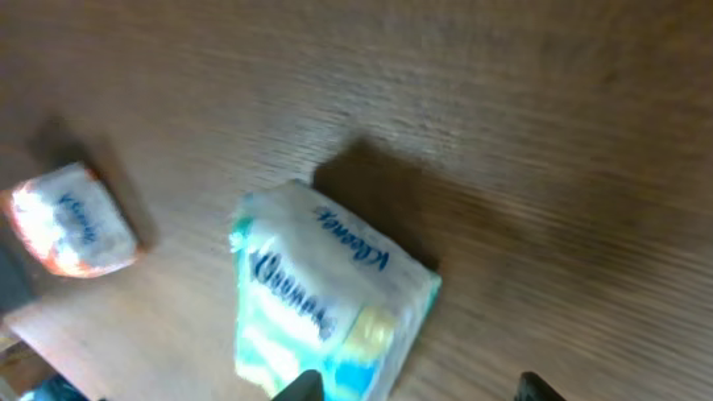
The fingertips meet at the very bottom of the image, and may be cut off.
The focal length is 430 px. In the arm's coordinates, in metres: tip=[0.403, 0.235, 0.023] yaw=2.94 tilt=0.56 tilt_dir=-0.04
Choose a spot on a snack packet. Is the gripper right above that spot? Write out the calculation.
Snack packet: pixel (59, 209)
Going straight down, the gripper lands at: (468, 327)
Error right in the picture ≈ -0.192 m
Error up in the picture ≈ -0.006 m (measured in the arm's xy plane; from this camera angle, the point appears above the landing spot)
Picture right, in the arm's axes = (cos(yaw), sin(yaw)) = (cos(2.94), sin(2.94)) = (-0.980, 0.200)
Picture up, in the arm's axes = (-sin(yaw), cos(yaw)) = (-0.200, -0.980)
Move = error right × picture right + error up × picture up = -0.192 × (-0.980, 0.200) + (-0.006) × (-0.200, -0.980) = (0.189, -0.033) m
Goal = tip + move = (0.403, 0.235) + (0.189, -0.033) = (0.592, 0.202) m
Distance to move = √(0.189² + (-0.033)²) = 0.192 m
Lined up (within 0.02 m)? 0.192 ≥ 0.02, so no
